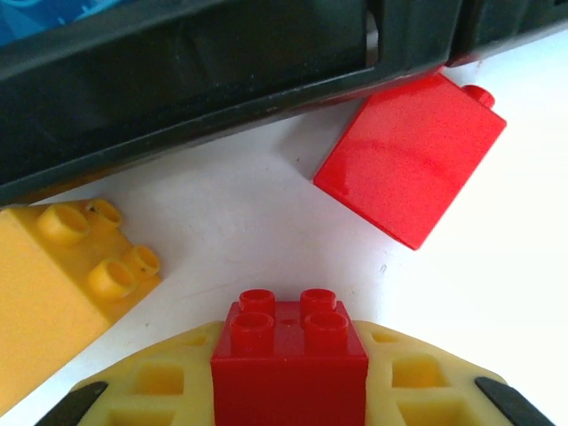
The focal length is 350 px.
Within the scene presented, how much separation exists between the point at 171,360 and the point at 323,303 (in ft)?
0.119

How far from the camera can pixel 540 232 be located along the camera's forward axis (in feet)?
0.331

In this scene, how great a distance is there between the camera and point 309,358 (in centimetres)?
6.4

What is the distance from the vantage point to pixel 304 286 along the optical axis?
102mm

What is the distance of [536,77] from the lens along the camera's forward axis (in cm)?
9.6

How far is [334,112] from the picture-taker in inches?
3.80

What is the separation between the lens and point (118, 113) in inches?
2.42

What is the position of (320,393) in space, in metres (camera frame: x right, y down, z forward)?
(0.007, 0.034, 0.065)

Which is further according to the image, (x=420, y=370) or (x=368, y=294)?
(x=368, y=294)

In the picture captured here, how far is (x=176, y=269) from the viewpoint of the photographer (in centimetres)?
10.1

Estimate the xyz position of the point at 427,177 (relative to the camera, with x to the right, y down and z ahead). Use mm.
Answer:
(35, -9, 84)

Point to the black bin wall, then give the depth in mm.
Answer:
[177,80], 59 mm

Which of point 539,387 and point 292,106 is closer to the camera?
point 292,106

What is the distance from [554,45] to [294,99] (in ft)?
0.268

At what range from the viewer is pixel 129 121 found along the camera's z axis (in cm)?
6.3

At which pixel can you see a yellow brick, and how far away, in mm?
(62, 266), 69 mm

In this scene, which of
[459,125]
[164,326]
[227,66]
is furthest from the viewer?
[164,326]

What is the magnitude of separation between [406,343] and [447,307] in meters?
0.035

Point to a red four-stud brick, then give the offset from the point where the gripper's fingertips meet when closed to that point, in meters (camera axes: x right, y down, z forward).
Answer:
[288, 350], offset (-0.001, -0.009, -0.027)

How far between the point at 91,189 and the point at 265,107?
62 mm
